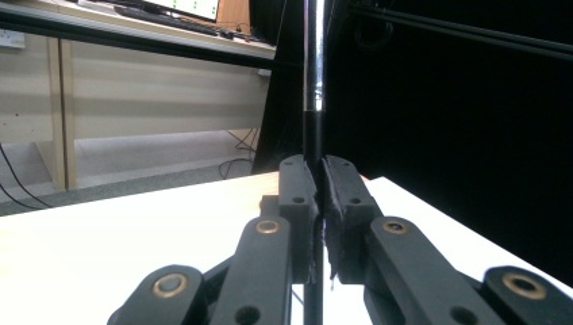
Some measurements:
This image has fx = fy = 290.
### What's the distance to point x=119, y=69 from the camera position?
Around 121.0 cm.

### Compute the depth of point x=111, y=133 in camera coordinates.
Around 131.7 cm.

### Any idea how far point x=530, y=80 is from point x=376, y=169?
Around 61.8 cm.

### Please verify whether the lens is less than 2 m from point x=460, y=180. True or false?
True.

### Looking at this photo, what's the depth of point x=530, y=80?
Around 90.0 cm.

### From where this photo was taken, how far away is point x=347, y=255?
Around 8.0 cm.

